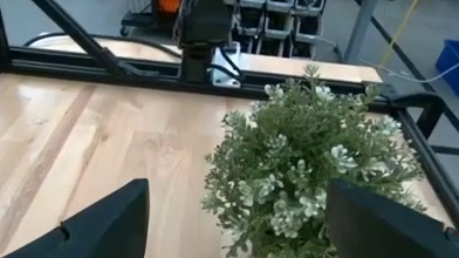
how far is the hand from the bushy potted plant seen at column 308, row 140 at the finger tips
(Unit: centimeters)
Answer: approx. 20.2 cm
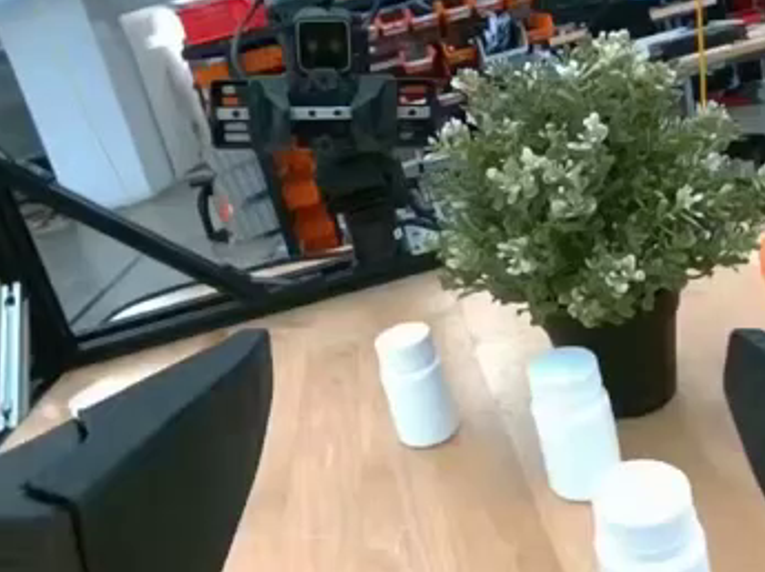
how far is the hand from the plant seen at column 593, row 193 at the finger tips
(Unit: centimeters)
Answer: approx. 25.7 cm
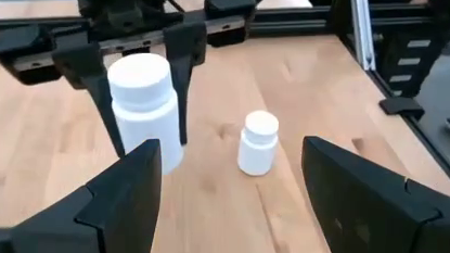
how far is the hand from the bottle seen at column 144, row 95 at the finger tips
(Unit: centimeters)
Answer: approx. 9.1 cm
